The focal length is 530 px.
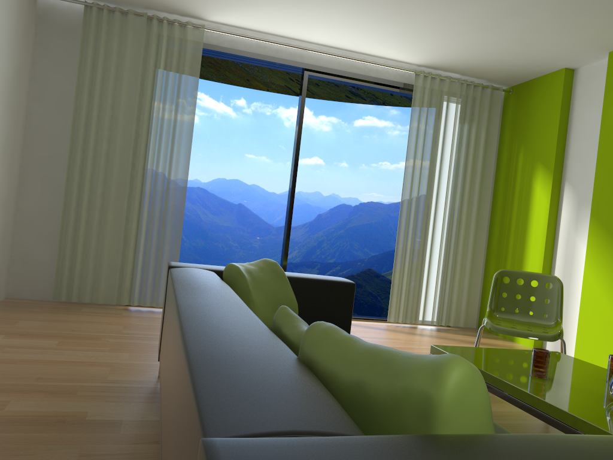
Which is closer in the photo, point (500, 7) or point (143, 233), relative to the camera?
point (500, 7)

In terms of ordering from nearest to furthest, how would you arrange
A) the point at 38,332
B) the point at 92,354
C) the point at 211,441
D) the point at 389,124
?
the point at 211,441
the point at 92,354
the point at 38,332
the point at 389,124

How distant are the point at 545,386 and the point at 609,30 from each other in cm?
314

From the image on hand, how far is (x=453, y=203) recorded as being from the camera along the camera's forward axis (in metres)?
5.54

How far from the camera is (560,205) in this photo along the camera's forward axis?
496 cm

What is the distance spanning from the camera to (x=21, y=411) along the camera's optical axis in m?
2.20

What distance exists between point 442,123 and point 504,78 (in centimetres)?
79

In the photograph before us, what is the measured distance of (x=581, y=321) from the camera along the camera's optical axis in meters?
4.43

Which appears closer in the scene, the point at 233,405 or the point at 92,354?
the point at 233,405

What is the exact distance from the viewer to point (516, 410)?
298 cm

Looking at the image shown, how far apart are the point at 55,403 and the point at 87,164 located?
8.88ft

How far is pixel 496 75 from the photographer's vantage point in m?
5.39

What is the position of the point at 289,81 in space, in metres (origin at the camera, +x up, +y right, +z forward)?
(3.20, -0.37, 11.44)

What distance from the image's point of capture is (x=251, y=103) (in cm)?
1127

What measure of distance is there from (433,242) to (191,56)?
2983 mm

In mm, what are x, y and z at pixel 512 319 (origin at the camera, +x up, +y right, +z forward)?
(-613, 1408, 3634)

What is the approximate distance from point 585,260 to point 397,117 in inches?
293

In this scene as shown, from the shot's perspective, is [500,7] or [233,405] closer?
[233,405]

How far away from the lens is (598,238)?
4.36 m

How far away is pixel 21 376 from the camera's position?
2.62 metres

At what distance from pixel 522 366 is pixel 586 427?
74 centimetres

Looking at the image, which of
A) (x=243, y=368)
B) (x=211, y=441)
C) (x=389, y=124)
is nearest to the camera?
(x=211, y=441)

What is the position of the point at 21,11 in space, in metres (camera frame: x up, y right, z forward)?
(1.68, -2.19, 4.08)
